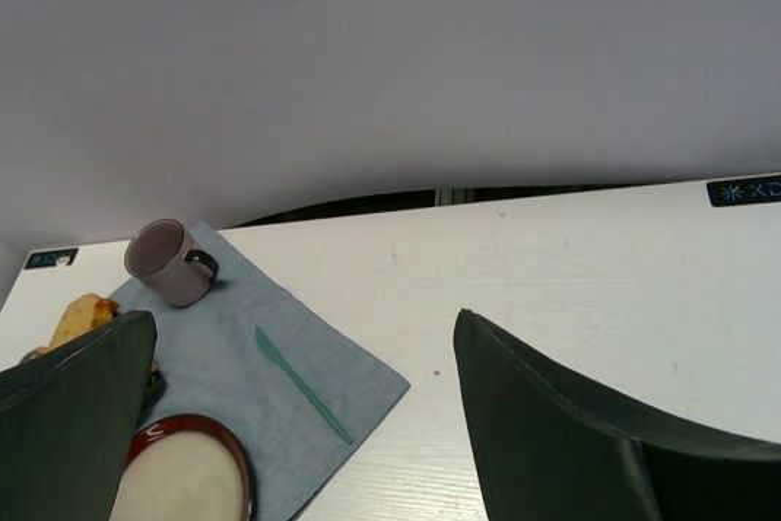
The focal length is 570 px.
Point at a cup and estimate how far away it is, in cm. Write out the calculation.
Pixel: (167, 260)
Opposite edges: (139, 233), (202, 296)
Size in the image = sqrt((202 - 139)^2 + (296 - 233)^2) = 89 px
Physical size ≈ 11.7 cm
Depth = focal length * physical size / size in the image = 570 * 11.7 / 89 = 74.9 cm
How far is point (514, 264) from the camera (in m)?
0.62
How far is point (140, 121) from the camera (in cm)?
69.6
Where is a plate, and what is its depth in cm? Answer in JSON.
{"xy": [183, 508], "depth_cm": 59.4}
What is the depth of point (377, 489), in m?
0.54
